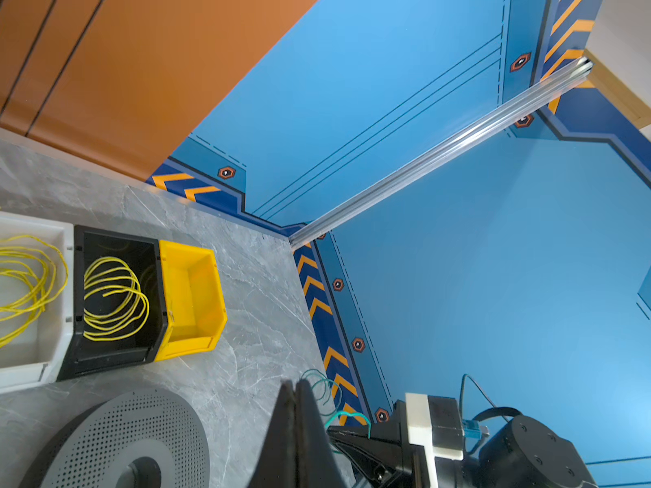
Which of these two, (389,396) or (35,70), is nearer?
(35,70)

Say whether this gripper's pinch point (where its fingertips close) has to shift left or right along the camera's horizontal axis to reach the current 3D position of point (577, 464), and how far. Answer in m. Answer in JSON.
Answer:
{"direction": "right", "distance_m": 0.243}

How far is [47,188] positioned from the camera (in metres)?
0.390

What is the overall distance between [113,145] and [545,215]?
100.8cm

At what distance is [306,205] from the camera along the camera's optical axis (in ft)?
3.037

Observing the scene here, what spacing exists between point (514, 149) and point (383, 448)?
81.9 cm

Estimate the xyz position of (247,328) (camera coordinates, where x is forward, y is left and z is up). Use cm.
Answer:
(65.4, 19.4, -19.3)

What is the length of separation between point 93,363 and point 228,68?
1.526 ft

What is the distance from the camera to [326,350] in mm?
962

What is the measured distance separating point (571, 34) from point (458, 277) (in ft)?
1.896

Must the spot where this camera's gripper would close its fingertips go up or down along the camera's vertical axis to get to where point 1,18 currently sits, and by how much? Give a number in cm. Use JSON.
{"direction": "up", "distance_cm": 31.1}

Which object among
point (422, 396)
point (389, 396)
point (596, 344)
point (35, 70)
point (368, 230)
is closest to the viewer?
point (422, 396)

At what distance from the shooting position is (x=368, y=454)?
0.307 meters

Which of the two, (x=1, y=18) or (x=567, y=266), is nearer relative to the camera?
(x=1, y=18)

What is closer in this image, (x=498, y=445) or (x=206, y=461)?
(x=498, y=445)

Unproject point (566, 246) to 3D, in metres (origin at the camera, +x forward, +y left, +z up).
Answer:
(0.731, -0.575, -0.005)

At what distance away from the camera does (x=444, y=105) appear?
73.5cm

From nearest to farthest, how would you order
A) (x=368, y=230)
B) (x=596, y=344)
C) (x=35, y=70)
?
1. (x=35, y=70)
2. (x=596, y=344)
3. (x=368, y=230)

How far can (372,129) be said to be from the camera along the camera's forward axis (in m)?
0.715

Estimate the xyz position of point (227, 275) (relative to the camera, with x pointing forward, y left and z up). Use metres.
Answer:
(0.669, 0.251, -0.073)

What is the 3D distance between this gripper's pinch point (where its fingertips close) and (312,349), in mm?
807

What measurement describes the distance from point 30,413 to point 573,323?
1.002 meters

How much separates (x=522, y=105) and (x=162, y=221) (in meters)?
0.969

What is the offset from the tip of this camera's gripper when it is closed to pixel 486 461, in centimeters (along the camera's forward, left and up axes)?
(20.8, -17.3, -15.7)

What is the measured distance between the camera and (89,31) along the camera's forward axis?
0.334 metres

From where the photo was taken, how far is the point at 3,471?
0.256 metres

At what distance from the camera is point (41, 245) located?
32.1 centimetres
